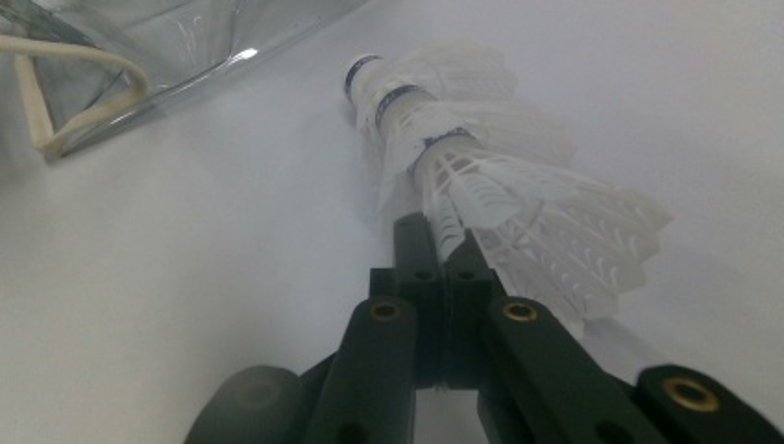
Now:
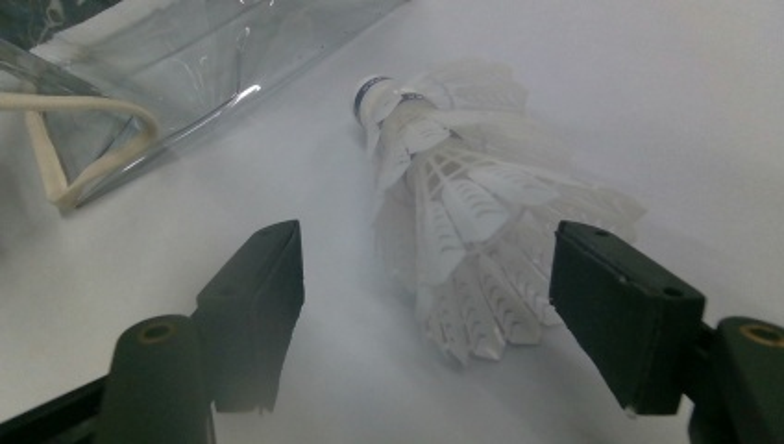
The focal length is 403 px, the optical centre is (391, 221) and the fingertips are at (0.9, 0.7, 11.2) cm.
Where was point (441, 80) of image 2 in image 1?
[433, 62]
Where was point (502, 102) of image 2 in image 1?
[492, 89]
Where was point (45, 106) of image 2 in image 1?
[37, 51]
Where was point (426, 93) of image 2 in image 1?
[418, 76]
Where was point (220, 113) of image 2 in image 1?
[211, 75]
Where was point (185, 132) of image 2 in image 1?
[174, 91]
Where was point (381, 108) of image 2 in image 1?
[374, 87]
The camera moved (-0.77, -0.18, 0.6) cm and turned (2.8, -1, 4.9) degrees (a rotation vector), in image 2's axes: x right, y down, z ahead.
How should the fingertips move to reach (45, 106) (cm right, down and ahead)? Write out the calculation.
In image 1: (37, 51)
Lens distortion: small
With the camera's turn undone = (37, 51) rotated by (-2.8, 1, -4.9) degrees = (43, 105)
Disparity in x = 43 - 45 = -2 px, too small to triangulate
Depth by eye ≈ 16.6 cm
Right of the camera ≈ -14.4 cm
Down from the camera ≈ -4.8 cm
From the fingertips = (right, down, depth) - fingertips = (-14.4, -4.8, 16.6) - (0.9, 0.7, 11.2) = (-15.3, -5.5, 5.4) cm
Between the fingers? no
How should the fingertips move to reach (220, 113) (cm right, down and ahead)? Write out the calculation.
In image 1: (211, 75)
Lens distortion: small
With the camera's turn undone = (211, 75) rotated by (-2.8, 1, -4.9) degrees = (211, 113)
Disparity in x = 211 - 220 = -9 px, too small to triangulate
Depth by eye ≈ 22.9 cm
Right of the camera = (x - centre x) × depth / focal length = (220 - 391) × 22.9 / 403 = -9.7 cm
Down from the camera = (y - centre y) × depth / focal length = (113 - 221) × 22.9 / 403 = -6.1 cm
From the fingertips = (right, down, depth) - fingertips = (-9.7, -6.1, 22.9) - (0.9, 0.7, 11.2) = (-10.6, -6.8, 11.7) cm
Between the fingers? no
